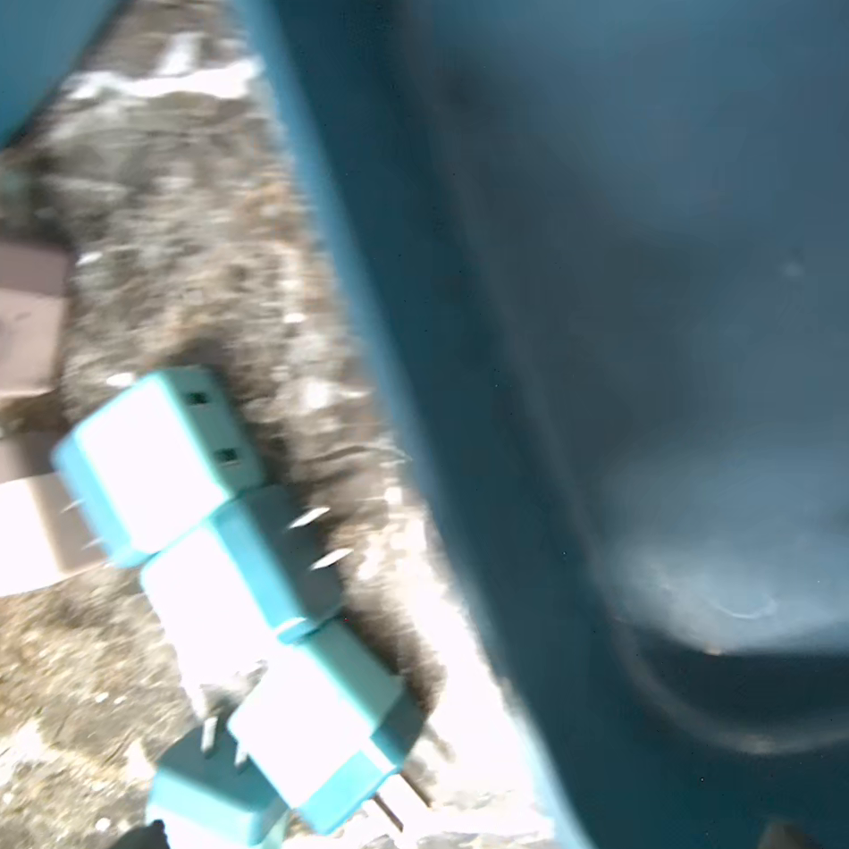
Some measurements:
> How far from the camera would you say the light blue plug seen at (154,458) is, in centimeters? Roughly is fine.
~17 cm
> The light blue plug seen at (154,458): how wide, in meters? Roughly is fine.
~0.05 m
